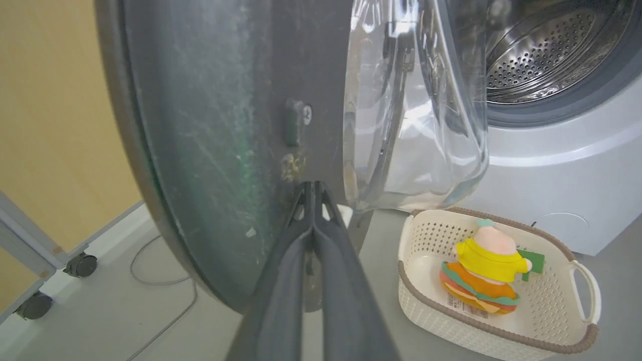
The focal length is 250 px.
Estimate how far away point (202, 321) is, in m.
0.540
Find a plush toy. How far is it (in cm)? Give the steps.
Position in the image: (475, 277)
Edges: (467, 303), (511, 238)
Size in pixels = √((511 - 467)² + (303 - 238)²) = 78 px
Real size ≈ 15.8 cm
Depth = focal length × real size / size in pixels = 250 × 15.8 / 78 = 50.6 cm
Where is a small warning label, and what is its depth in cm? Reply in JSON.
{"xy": [478, 311], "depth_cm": 48.8}
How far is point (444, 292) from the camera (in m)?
0.533
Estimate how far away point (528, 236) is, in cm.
47.3
